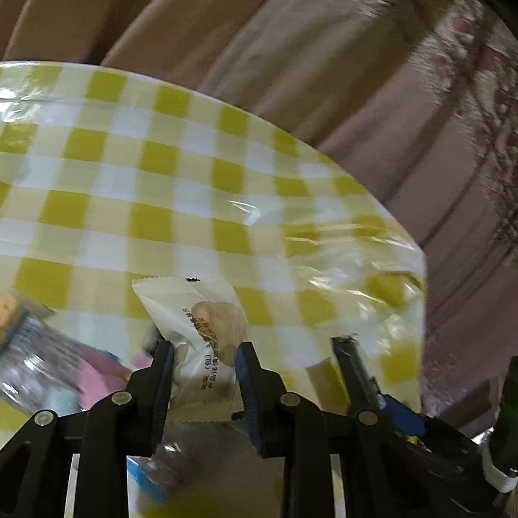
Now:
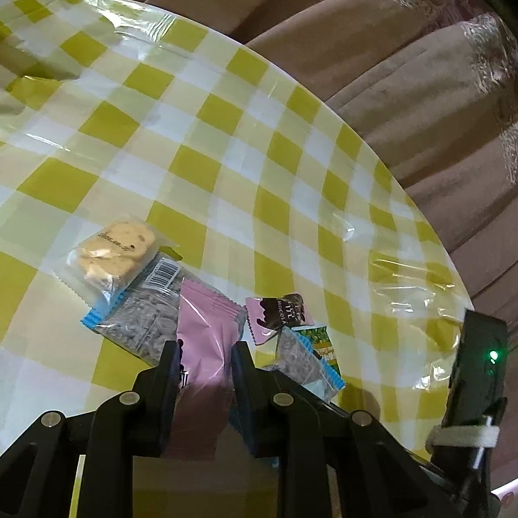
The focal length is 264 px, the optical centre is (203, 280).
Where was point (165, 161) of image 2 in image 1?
[35, 214]
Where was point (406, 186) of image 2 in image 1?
[317, 145]
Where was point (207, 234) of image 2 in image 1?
[75, 273]
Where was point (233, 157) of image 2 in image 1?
[102, 183]
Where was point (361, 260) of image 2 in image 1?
[272, 239]
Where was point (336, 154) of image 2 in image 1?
[220, 139]
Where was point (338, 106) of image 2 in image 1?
[212, 88]
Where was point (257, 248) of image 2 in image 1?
[131, 269]
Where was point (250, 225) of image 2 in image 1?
[124, 248]
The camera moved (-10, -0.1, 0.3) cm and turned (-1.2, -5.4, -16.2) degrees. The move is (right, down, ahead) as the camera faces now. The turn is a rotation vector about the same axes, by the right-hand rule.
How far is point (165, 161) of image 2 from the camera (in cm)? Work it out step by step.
Match in image 1: (35, 214)
Lens distortion: too large to triangulate
Estimated depth ≈ 26.7 cm
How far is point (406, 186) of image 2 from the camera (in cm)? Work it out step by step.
Match in image 1: (317, 145)
Lens distortion: too large to triangulate
Estimated depth ≈ 44.4 cm
